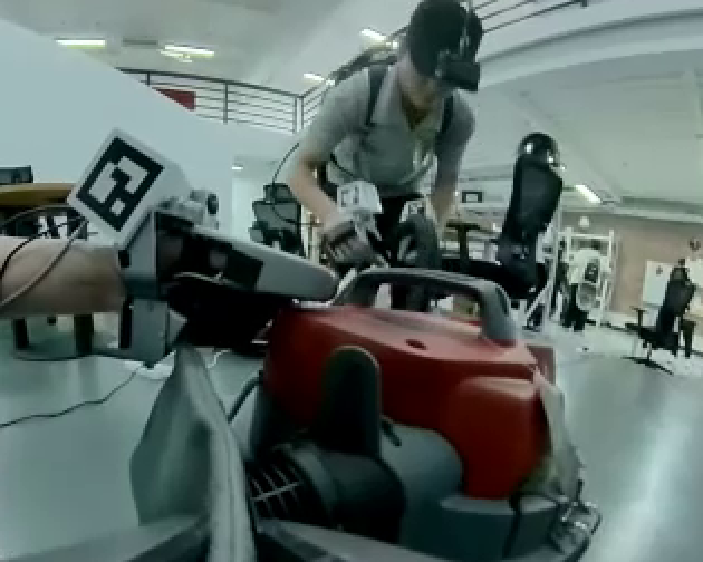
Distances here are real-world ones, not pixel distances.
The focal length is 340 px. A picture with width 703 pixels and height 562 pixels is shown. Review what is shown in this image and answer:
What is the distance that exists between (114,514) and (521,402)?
0.68m

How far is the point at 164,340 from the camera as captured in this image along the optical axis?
8.21 inches

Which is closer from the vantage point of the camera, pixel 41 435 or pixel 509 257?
pixel 41 435

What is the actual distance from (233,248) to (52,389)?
46.94 inches

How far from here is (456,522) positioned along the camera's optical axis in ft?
0.52

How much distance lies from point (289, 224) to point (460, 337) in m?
2.91

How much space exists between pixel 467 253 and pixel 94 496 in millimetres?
2009

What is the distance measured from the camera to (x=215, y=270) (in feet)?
0.70

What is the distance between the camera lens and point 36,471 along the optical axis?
44.3cm

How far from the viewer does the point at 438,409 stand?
0.593 ft

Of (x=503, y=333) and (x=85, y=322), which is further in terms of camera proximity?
(x=85, y=322)

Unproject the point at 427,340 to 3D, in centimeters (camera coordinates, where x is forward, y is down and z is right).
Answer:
(21.1, 3.5, 4.7)

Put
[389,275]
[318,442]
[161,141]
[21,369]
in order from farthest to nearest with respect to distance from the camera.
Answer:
[161,141] > [21,369] > [389,275] > [318,442]

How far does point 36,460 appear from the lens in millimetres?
474

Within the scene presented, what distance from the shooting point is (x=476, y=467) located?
0.17m

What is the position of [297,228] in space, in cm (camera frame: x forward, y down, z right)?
(302.1, -47.2, -45.7)

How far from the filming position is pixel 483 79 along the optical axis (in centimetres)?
354.0
